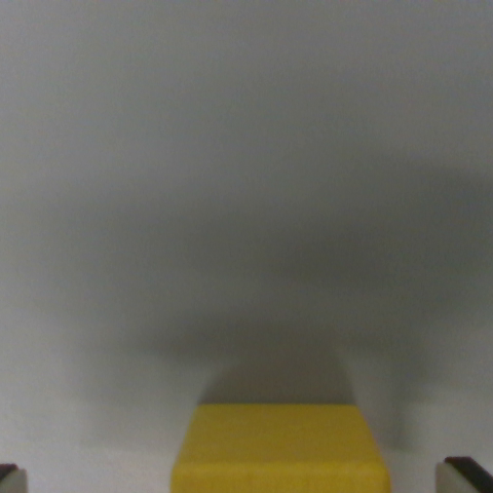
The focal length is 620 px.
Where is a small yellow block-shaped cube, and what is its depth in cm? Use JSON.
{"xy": [240, 447], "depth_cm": 13.8}
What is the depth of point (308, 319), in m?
0.166
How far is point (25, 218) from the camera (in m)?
0.168
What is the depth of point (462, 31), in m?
0.160
